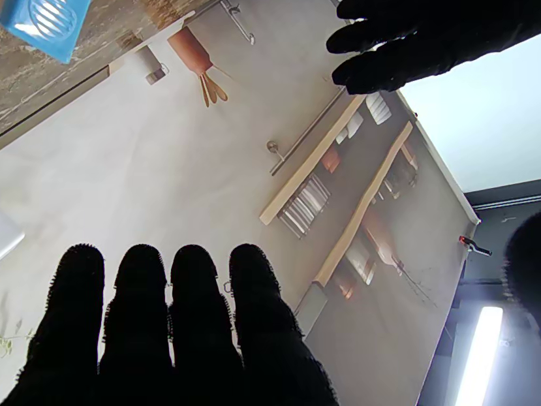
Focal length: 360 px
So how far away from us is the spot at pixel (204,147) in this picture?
0.765 metres.
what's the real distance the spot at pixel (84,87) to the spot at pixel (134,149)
0.143 metres.
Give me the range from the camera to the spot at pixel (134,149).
0.671 metres.
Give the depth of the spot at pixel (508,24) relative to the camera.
0.229 metres.
